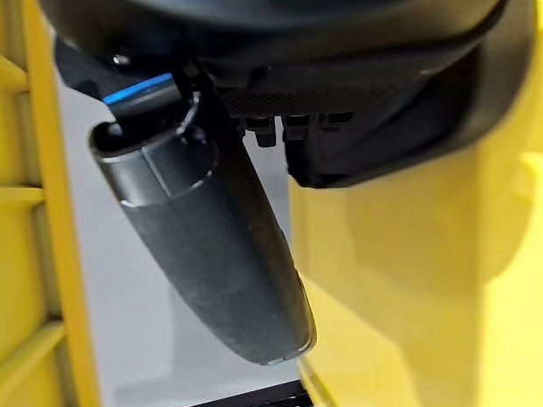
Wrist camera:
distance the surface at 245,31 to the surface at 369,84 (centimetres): 3
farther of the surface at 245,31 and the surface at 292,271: surface at 292,271
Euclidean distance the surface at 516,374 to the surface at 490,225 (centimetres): 9
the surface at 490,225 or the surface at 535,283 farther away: surface at 490,225
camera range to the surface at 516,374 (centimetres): 15
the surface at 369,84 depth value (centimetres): 6
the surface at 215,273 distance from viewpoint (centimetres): 6
